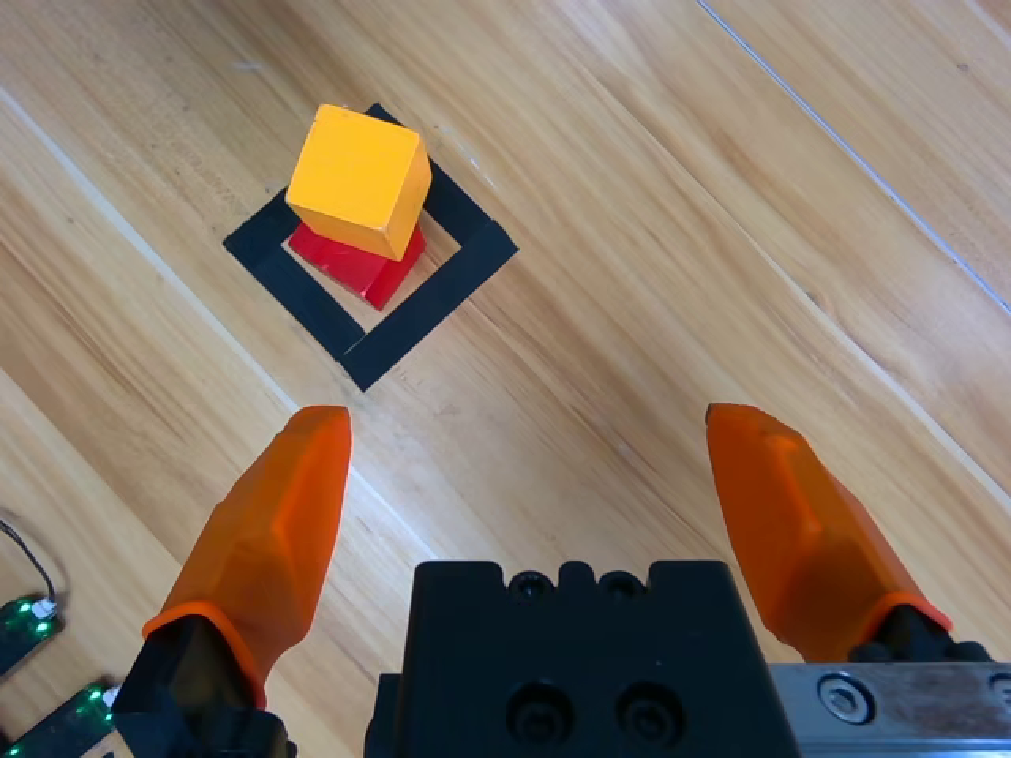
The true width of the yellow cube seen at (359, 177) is 0.052 m.
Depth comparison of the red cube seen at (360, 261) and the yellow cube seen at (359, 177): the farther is the red cube.
